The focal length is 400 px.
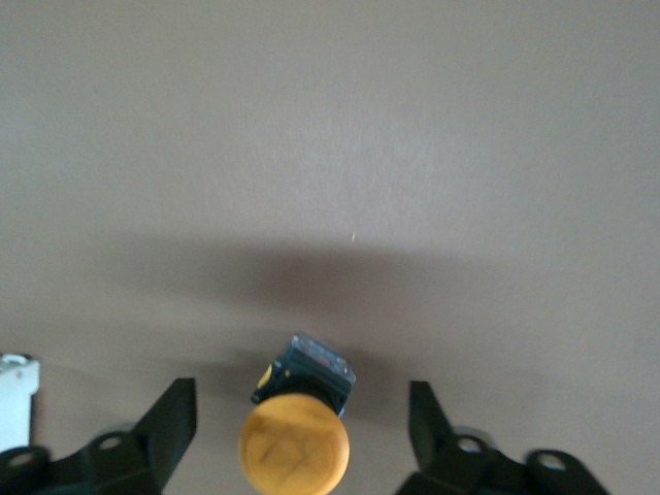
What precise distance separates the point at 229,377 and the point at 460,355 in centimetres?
12.3

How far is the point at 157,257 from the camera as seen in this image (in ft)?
0.69

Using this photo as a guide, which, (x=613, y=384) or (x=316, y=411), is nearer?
(x=316, y=411)

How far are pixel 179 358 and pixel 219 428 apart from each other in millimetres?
44

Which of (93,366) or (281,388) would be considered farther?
(93,366)

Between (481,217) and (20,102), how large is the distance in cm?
24.6

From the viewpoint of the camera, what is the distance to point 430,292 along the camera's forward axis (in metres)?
0.21

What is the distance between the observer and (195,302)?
21.1 cm

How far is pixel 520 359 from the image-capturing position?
209mm

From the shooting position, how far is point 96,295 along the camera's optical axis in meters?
0.21

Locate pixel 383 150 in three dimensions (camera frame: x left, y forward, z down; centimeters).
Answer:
(-2.6, 20.3, -5.0)

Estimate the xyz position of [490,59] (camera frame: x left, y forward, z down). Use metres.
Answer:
(-0.079, 0.199, -0.095)

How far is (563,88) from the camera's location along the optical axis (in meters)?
0.20

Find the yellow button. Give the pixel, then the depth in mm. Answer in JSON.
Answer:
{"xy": [296, 434], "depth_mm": 131}

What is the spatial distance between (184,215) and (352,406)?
5.31 inches

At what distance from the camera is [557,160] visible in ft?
0.66

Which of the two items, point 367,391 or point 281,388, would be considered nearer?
point 281,388

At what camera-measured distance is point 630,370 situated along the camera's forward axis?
0.21m
